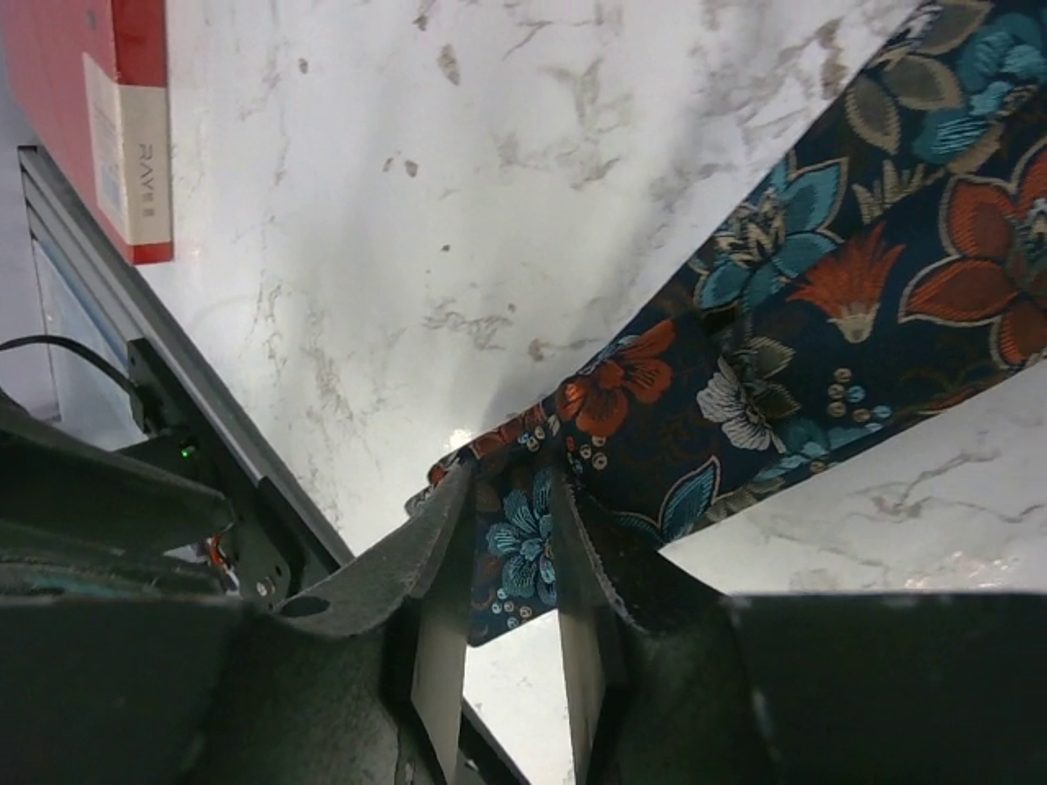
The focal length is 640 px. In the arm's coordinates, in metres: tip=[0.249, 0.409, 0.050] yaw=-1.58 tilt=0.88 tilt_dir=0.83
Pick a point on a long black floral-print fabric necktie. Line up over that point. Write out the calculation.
Long black floral-print fabric necktie: pixel (871, 290)
Going straight down, the gripper lands at: (512, 483)
Error right in the image: about 0.064 m
Error up in the image: about 0.049 m
Image right, in the arm's axes = (cos(yaw), sin(yaw)) = (cos(-1.58), sin(-1.58)) = (-0.009, -1.000)
Image up, in the arm's axes = (-sin(yaw), cos(yaw)) = (1.000, -0.009)
Move = error right * image right + error up * image up = 0.064 * (-0.009, -1.000) + 0.049 * (1.000, -0.009) = (0.048, -0.064) m
New position = tip + move = (0.249, 0.409) + (0.048, -0.064) = (0.297, 0.345) m
Distance to move = sqrt(0.048^2 + (-0.064)^2) = 0.080 m
Lined up already (within 0.02 m)? 0.080 >= 0.02, so no
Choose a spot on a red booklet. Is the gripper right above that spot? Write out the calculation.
Red booklet: pixel (85, 58)
Going straight down, the gripper lands at: (512, 483)
Error right in the image: about -0.283 m
Error up in the image: about 0.122 m
Image right, in the arm's axes = (cos(yaw), sin(yaw)) = (cos(-1.58), sin(-1.58)) = (-0.009, -1.000)
Image up, in the arm's axes = (-sin(yaw), cos(yaw)) = (1.000, -0.009)
Move = error right * image right + error up * image up = -0.283 * (-0.009, -1.000) + 0.122 * (1.000, -0.009) = (0.125, 0.282) m
New position = tip + move = (0.249, 0.409) + (0.125, 0.282) = (0.374, 0.691) m
Distance to move = sqrt(0.125^2 + 0.282^2) = 0.308 m
Lined up (within 0.02 m)? 0.308 >= 0.02, so no
